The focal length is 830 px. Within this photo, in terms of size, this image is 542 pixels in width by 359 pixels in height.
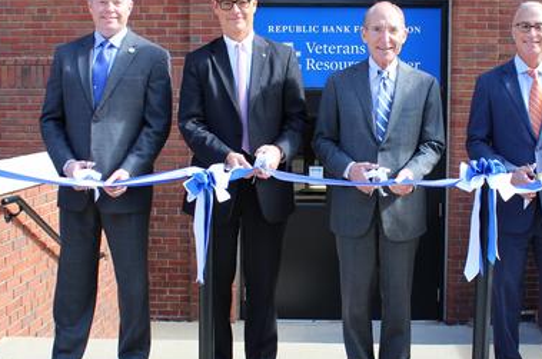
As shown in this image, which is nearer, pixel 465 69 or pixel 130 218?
pixel 130 218

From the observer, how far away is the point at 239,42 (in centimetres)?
442

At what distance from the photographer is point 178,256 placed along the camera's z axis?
24.9ft

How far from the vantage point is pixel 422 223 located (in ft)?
14.3

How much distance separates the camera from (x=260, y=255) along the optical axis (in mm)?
4434

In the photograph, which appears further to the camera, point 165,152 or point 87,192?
point 165,152

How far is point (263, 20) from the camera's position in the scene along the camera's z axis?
7497mm

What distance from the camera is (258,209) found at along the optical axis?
4396 millimetres

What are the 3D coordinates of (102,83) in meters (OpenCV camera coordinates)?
(-0.88, -0.51, 4.46)

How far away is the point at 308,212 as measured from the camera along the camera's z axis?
7.69 metres

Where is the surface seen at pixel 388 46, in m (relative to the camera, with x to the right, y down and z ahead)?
(0.60, -0.68, 4.18)

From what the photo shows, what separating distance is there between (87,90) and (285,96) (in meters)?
1.03

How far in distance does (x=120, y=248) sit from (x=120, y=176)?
0.43 m

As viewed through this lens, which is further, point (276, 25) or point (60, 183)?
point (276, 25)

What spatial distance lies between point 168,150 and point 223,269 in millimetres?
3215

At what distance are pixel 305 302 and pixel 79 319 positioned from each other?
3480 millimetres

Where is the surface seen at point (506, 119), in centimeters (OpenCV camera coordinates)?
(122, -31, 418)

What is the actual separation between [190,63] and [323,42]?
3.21m

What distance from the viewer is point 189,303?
766cm

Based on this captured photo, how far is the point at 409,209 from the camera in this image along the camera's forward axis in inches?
168

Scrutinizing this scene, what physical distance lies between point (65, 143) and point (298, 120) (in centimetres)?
123
